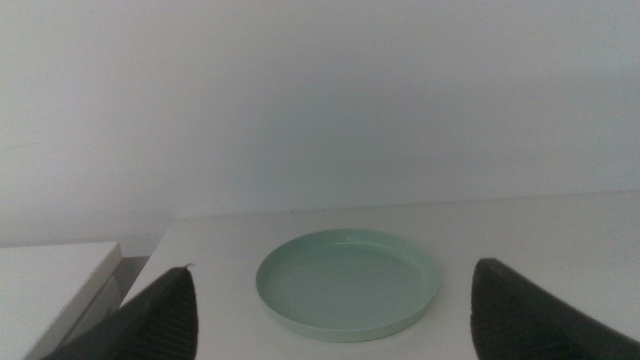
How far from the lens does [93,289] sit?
0.517m

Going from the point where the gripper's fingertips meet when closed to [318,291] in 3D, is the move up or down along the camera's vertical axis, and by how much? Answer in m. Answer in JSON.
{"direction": "down", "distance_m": 0.083}

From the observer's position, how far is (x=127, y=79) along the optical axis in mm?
575

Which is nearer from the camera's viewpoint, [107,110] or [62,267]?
[62,267]

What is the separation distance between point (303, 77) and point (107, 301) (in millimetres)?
363

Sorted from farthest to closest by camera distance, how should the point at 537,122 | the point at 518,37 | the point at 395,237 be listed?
the point at 537,122 > the point at 518,37 > the point at 395,237

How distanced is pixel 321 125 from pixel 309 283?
22.5 centimetres

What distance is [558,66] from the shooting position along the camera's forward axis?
0.589 metres

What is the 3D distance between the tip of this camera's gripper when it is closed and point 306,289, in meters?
0.358

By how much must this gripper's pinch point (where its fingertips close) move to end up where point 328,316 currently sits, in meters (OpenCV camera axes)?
(0.000, 0.097, 0.303)

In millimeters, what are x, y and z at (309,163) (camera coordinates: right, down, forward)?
(-21, -26, 628)

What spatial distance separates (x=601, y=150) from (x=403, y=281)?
378 mm

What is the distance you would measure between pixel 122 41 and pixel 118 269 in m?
0.290

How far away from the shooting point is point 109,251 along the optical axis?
57.2cm

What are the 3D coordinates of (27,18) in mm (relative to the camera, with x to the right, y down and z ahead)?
(-357, -197, 543)

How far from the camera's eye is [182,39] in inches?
21.99

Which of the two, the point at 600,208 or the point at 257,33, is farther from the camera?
the point at 600,208

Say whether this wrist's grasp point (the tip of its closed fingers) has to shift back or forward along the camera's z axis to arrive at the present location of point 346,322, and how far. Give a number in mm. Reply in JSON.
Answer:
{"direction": "forward", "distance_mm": 294}

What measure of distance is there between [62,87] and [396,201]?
468mm

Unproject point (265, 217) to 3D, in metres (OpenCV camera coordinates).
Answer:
(-0.085, 0.050, 0.646)

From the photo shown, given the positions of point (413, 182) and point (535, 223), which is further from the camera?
point (413, 182)

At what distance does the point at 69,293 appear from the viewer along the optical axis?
487 mm

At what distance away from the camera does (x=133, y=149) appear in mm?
611

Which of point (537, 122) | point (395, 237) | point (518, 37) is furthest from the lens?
point (537, 122)

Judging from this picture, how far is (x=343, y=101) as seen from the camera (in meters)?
0.596

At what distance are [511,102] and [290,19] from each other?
309mm

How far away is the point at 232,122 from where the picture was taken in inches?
23.67
